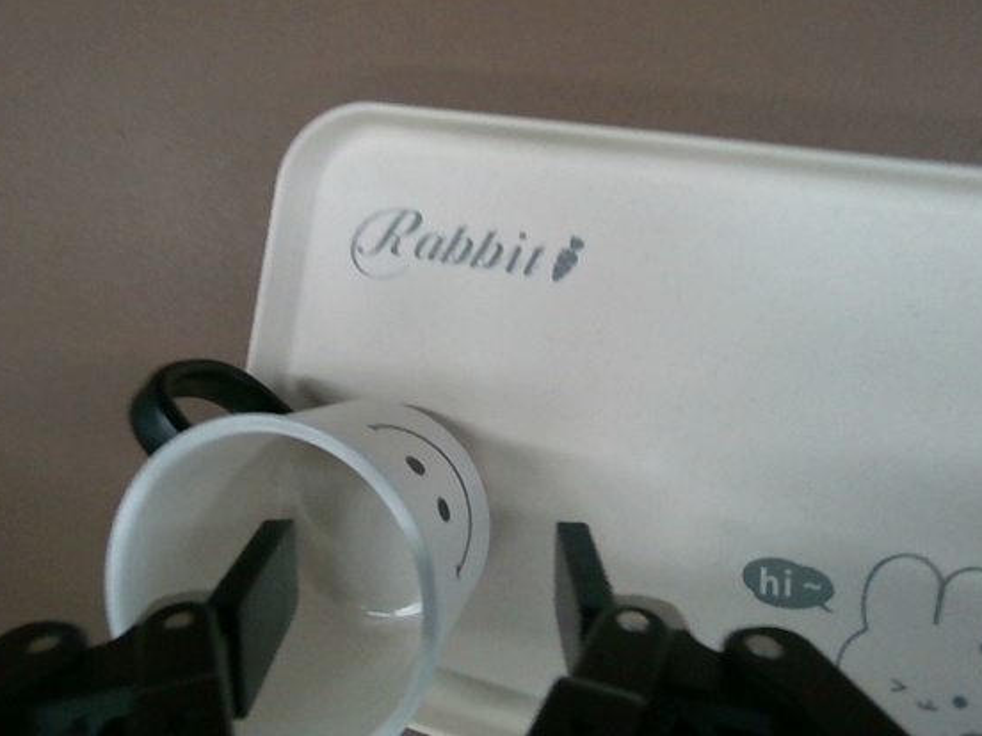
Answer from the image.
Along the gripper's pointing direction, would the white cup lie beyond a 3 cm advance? Yes.
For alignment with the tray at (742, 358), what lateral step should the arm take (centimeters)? right by 10.2
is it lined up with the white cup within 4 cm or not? No.
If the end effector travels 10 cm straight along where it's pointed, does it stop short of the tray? No.
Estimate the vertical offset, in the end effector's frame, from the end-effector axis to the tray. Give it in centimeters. up by 4.3
